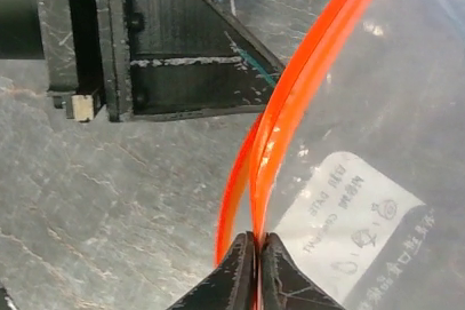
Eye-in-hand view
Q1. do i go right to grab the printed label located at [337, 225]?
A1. yes

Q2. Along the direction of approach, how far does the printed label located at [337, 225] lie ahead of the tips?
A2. 9.5 cm ahead.

